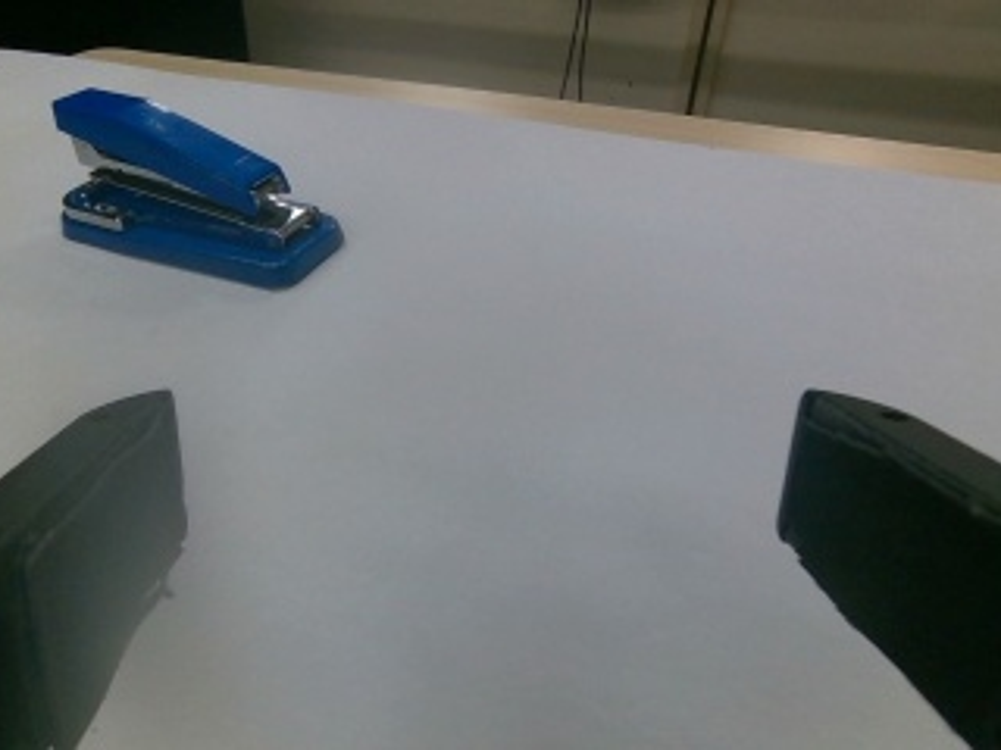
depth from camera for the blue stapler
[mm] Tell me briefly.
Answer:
The depth at the blue stapler is 287 millimetres.
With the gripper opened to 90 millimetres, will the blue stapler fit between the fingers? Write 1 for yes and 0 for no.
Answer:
1
